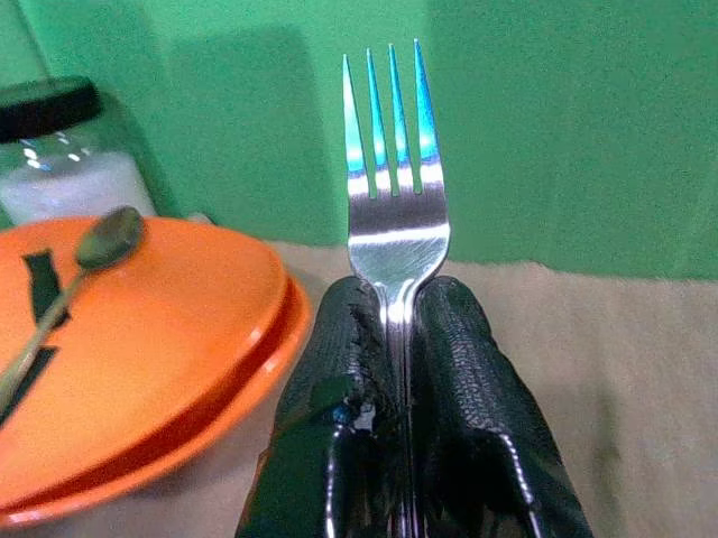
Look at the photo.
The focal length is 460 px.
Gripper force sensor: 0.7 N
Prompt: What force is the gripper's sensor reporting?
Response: The gripper's force sensor reports 0.7 N.

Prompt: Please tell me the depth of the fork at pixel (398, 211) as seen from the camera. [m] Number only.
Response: 0.113

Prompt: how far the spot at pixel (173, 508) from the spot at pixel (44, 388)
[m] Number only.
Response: 0.080

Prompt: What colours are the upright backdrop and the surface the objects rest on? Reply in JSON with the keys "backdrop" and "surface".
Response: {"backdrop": "green", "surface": "beige"}

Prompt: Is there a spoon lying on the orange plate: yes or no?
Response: Yes, there is.

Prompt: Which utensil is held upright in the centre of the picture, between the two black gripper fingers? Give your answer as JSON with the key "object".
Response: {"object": "fork"}

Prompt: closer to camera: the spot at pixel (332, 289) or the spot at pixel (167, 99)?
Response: spot at pixel (332, 289)

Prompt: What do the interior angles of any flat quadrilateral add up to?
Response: The interior angles of a flat quadrilateral add up to 360 degrees.

